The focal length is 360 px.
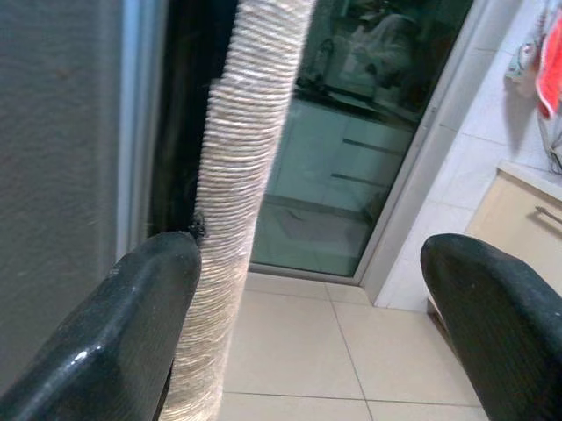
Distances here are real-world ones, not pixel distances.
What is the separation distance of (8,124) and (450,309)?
0.12m

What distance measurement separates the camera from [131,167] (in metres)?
0.10

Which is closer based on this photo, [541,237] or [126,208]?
[126,208]

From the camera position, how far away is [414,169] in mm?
1294

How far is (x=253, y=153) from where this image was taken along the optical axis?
10.0 cm

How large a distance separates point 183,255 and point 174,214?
0.02 m

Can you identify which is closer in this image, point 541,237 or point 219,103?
point 219,103

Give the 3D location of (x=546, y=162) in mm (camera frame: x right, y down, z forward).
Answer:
(889, -171, 1187)

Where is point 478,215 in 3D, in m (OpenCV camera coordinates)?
(0.694, 0.008, 1.258)

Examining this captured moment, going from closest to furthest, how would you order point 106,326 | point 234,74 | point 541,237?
point 106,326
point 234,74
point 541,237

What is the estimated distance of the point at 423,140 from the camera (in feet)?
4.09

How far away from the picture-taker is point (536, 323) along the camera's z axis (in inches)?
2.40

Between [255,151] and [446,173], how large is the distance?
1230 millimetres

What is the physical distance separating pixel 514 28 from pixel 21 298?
51.52 inches

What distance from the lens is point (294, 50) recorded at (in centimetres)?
9.3

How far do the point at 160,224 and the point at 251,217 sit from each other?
0.03m

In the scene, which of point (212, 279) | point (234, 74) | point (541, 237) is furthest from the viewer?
point (541, 237)

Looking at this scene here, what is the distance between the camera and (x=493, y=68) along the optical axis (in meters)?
1.06

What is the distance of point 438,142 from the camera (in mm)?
1202

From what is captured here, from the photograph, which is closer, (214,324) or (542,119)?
(214,324)

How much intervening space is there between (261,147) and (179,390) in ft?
0.33

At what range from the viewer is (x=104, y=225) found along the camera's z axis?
0.344 ft

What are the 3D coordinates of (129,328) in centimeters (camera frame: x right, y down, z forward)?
(-2.6, 2.0, 6.1)
